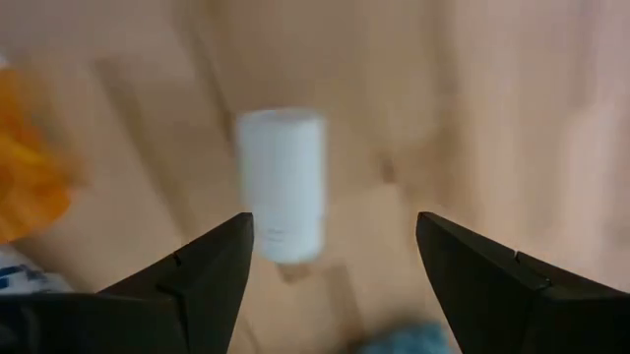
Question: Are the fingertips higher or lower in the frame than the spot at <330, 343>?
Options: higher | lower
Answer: higher

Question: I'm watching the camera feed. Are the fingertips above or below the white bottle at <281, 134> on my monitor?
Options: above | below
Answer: below

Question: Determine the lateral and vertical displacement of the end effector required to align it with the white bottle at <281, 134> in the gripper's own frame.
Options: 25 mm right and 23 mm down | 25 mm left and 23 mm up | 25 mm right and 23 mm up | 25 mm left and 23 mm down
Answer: 25 mm left and 23 mm up

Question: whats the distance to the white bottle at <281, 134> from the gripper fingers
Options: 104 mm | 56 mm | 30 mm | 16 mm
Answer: 56 mm

